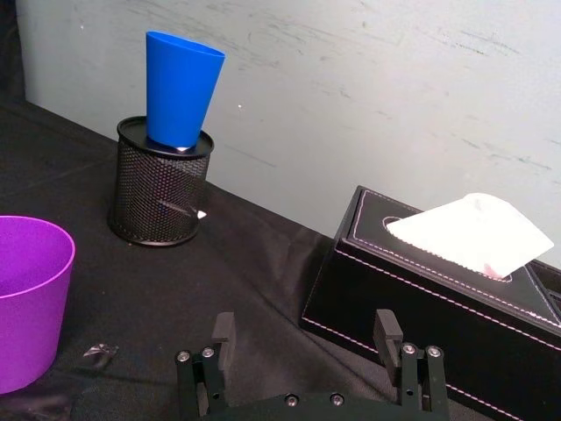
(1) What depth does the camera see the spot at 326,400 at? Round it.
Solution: 4 inches
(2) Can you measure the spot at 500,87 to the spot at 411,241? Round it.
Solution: 16 inches
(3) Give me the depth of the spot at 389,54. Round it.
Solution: 22 inches
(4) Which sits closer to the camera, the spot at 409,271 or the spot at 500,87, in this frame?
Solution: the spot at 409,271
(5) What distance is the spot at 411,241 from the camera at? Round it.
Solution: 11 inches
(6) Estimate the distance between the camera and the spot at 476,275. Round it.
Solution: 10 inches
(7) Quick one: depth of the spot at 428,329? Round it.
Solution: 10 inches
